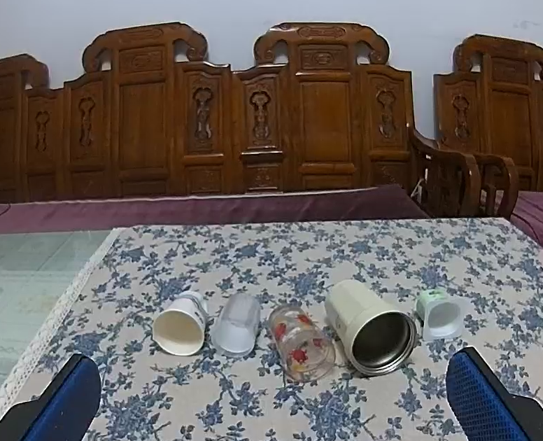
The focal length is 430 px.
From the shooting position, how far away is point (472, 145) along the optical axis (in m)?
1.602

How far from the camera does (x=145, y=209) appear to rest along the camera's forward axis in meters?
1.471

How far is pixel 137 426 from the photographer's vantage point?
430 mm

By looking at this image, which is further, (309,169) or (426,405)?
(309,169)

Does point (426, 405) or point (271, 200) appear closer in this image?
point (426, 405)

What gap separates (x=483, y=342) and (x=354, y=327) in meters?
0.223

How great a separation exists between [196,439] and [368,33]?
1.538m

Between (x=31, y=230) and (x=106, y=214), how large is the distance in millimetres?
272

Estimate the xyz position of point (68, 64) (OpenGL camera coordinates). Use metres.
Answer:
(-0.855, 0.660, -1.589)

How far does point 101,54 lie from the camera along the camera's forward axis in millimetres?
1557

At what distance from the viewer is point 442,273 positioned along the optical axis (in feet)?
2.469

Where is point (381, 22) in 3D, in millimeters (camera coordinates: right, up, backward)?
(431, 788, -1541)

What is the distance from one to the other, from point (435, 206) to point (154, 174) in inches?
40.63

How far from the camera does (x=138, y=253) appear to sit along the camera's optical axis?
0.847 meters

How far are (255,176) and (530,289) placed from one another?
1117 millimetres

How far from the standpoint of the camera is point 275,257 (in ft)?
2.748

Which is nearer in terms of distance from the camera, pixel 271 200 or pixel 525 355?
pixel 525 355

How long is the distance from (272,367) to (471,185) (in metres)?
0.791

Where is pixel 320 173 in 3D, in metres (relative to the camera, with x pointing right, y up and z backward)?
(0.186, 0.178, -1.615)

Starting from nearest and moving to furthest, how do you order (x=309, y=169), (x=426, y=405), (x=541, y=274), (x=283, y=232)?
(x=426, y=405), (x=541, y=274), (x=283, y=232), (x=309, y=169)

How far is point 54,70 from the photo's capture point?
1.595 meters

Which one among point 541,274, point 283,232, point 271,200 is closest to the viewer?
point 541,274

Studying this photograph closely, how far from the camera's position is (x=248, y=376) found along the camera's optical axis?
1.693 feet
